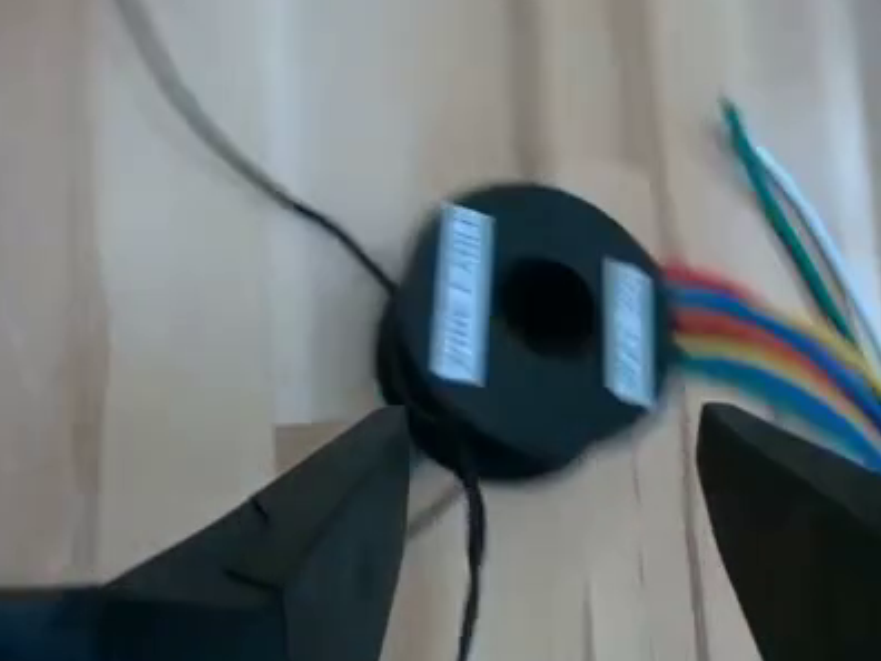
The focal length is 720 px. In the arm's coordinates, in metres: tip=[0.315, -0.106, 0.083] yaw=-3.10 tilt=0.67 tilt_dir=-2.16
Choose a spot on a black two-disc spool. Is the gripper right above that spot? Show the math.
Black two-disc spool: pixel (526, 321)
Spot straight below the gripper: (445, 443)
Offset right in the picture: about 0.024 m
Offset up in the picture: about 0.029 m
Picture right, in the arm's axes = (cos(yaw), sin(yaw)) = (cos(-3.10), sin(-3.10)) = (-0.999, -0.042)
Picture up, in the arm's axes = (-sin(yaw), cos(yaw)) = (0.042, -0.999)
Move = offset right * picture right + offset up * picture up = 0.024 * (-0.999, -0.042) + 0.029 * (0.042, -0.999) = (-0.023, -0.030) m
Goal = tip + move = (0.315, -0.106) + (-0.023, -0.030) = (0.292, -0.136) m
Distance to move = sqrt((-0.023)^2 + (-0.030)^2) = 0.038 m
Lined up (within 0.02 m)? 0.038 >= 0.02, so no
